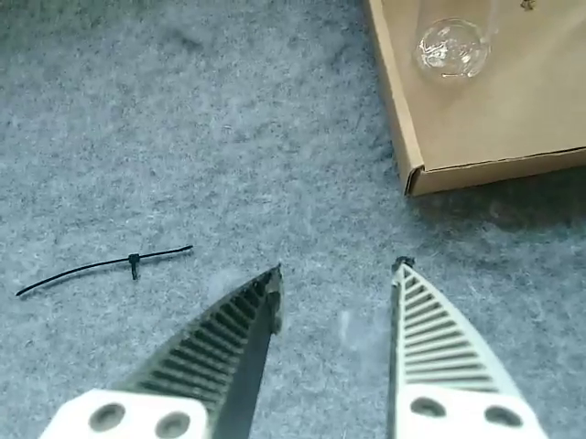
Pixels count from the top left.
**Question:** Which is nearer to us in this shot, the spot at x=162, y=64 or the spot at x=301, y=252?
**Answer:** spot at x=301, y=252

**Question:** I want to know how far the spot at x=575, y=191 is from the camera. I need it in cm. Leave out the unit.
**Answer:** 19.2

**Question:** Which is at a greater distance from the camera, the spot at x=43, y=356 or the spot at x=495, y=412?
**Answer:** spot at x=43, y=356

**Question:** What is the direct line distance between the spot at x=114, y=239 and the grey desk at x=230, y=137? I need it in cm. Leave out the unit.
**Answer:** 8.7

